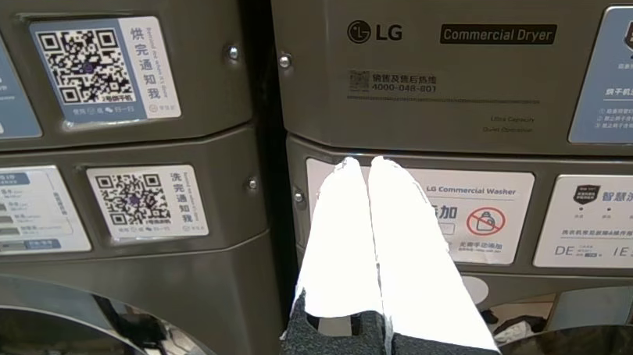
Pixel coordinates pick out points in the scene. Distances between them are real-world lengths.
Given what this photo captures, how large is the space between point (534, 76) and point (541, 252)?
0.19 m

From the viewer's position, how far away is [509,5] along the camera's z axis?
0.35 m

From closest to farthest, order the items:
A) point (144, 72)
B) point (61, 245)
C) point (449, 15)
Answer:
point (449, 15) → point (144, 72) → point (61, 245)

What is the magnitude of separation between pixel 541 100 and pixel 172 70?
0.29 m

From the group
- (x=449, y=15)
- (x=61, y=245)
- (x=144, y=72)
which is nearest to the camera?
(x=449, y=15)

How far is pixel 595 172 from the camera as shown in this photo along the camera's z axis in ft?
1.38

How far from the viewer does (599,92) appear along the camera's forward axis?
377 mm

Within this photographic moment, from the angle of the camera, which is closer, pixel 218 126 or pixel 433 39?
pixel 433 39

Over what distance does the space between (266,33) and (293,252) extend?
263 millimetres

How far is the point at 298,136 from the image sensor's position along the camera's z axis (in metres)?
0.46

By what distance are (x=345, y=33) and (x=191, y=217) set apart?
0.25 metres

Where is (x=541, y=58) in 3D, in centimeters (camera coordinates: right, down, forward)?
(16.3, -8.6, 36.7)

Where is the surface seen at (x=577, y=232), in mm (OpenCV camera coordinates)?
(240, 50, 459)

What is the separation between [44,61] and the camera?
413mm

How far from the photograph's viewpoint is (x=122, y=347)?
0.65 meters

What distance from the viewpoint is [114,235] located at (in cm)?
52.6

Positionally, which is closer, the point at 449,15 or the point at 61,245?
the point at 449,15

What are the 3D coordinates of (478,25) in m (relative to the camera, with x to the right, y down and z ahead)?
(0.114, -0.106, 0.358)

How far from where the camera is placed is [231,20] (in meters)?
0.42

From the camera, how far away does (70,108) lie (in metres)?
0.44

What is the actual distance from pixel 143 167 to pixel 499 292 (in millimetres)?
374

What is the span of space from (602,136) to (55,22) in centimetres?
43.4

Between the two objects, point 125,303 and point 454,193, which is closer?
point 454,193
